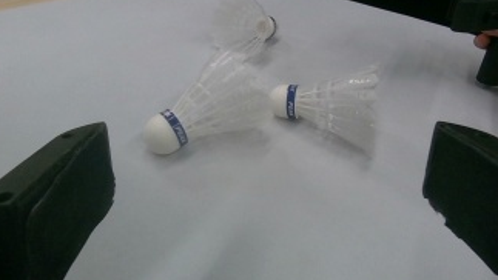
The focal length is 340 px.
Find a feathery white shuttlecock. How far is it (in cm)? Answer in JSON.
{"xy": [222, 105], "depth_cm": 21.0}
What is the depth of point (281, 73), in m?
0.326
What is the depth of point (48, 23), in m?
0.357
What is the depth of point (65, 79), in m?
0.277
